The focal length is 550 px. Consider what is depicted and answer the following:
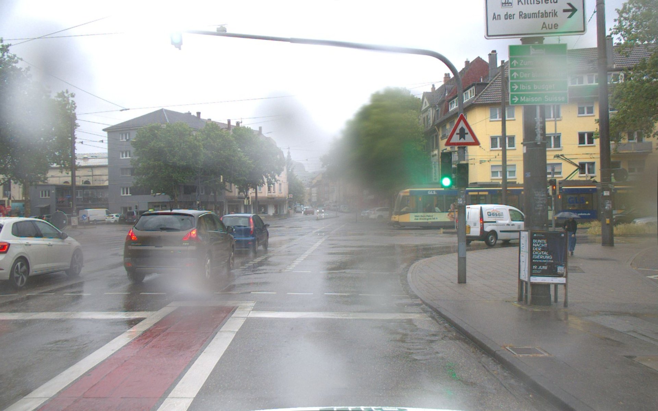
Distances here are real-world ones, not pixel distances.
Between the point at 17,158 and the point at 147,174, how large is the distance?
15.6 metres

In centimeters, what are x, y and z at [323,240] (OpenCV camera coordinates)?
(-56, 191, 2850)

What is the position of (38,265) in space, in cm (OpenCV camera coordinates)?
(-641, 132, 1200)

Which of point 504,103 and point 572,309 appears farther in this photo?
point 504,103

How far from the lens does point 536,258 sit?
9583mm

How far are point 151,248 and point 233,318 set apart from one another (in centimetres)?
402

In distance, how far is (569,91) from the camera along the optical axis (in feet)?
31.6

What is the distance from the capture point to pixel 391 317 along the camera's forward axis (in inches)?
339

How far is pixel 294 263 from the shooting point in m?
17.4

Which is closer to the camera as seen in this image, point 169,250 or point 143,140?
point 169,250

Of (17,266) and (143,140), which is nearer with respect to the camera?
(17,266)

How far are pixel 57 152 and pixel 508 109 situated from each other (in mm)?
72836

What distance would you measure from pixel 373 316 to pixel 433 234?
4.75m

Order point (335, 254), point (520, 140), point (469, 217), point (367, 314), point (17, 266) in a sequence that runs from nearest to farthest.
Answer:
point (367, 314) → point (520, 140) → point (17, 266) → point (335, 254) → point (469, 217)

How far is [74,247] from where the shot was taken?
1371cm

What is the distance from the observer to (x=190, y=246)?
457 inches

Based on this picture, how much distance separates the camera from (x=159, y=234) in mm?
11495

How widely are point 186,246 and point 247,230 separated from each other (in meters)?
8.83

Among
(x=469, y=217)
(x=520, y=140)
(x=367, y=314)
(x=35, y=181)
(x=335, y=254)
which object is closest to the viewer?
(x=367, y=314)

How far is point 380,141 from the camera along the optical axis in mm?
61119

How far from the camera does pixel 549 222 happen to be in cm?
948

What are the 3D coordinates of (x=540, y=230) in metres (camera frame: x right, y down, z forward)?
(3.54, 0.46, 9.49)

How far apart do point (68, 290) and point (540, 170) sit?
35.9 feet
